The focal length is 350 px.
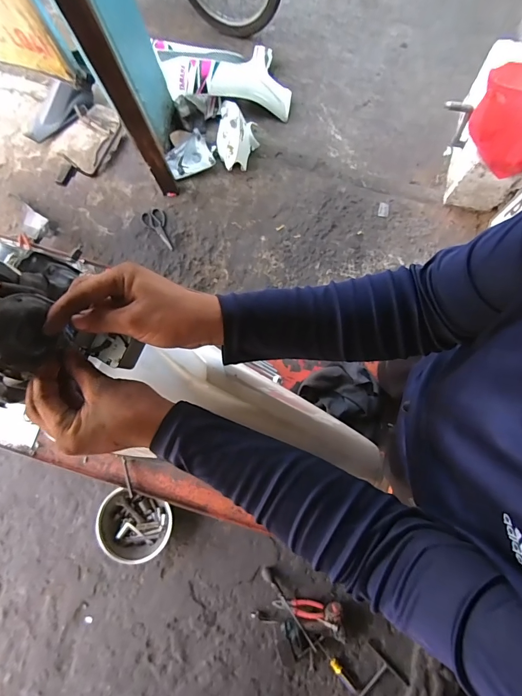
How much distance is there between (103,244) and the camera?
159.4 centimetres

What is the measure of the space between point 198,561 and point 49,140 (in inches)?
76.24

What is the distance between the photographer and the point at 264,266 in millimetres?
1553

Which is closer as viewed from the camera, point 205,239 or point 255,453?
point 255,453

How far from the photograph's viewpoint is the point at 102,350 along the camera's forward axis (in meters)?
0.34

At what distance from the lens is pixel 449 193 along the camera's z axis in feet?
4.91

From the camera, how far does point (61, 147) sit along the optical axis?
5.642 feet

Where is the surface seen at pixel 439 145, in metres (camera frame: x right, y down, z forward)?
(0.854, -0.960, 1.635)

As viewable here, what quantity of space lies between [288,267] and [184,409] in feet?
4.25

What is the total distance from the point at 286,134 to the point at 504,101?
0.91 metres

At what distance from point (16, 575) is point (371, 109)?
98.91 inches

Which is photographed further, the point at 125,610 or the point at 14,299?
the point at 125,610

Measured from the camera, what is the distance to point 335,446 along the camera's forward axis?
413 mm

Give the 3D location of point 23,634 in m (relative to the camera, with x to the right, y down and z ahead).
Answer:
(-0.850, 1.034, 1.308)

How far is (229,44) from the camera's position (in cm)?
186.9

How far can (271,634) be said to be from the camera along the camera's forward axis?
1.23 meters

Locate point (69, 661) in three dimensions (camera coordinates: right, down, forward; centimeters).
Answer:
(-68.5, 113.0, 129.3)

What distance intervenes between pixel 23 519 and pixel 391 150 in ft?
7.33

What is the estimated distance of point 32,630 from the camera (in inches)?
51.55

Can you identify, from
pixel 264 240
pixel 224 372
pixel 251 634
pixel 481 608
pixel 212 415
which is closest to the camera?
pixel 481 608

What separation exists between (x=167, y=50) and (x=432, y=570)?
2.12m

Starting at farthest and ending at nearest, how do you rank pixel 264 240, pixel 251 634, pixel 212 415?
pixel 264 240, pixel 251 634, pixel 212 415

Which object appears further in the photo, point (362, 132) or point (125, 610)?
point (362, 132)
